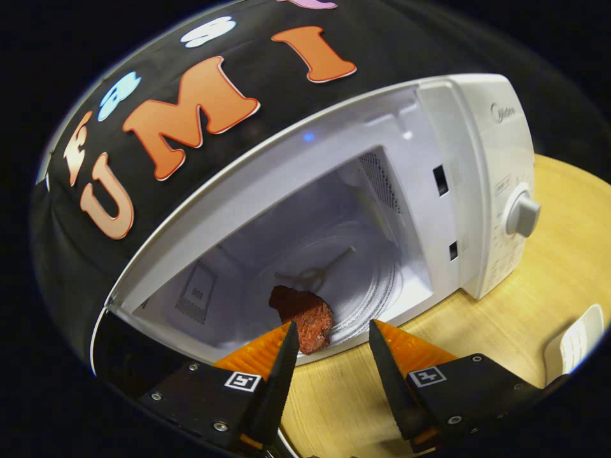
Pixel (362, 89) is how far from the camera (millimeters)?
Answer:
411 millimeters
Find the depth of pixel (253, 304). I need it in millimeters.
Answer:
291 millimeters
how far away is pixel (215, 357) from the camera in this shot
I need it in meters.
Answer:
0.186 meters
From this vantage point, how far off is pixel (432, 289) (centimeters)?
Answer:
16.1 centimeters
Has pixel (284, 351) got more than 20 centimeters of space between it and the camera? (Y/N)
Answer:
N
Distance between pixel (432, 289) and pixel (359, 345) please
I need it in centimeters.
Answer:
11.7 centimeters
